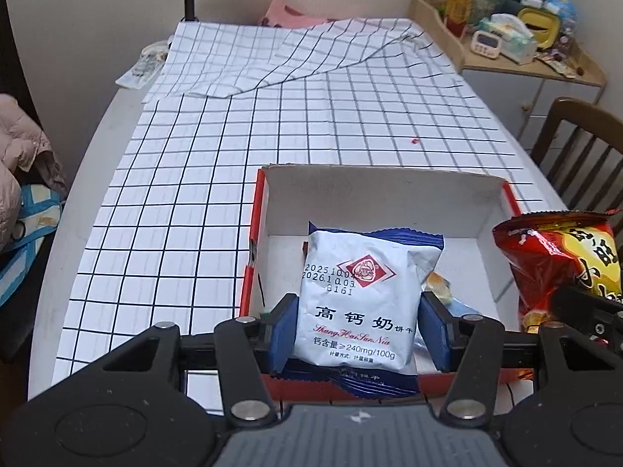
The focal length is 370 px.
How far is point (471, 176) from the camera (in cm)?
40.4
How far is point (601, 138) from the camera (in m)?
0.833
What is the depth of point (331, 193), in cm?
40.5
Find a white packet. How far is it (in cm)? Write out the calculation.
Position in the image: (361, 286)
Opposite edges: (300, 290), (418, 303)
Span in pixels = sqrt((418 - 300)^2 + (303 - 290)^2) = 119 px
Physical span ≈ 4.8 cm
Depth = focal length * physical span / span in pixels = 370 * 4.8 / 119 = 14.9 cm
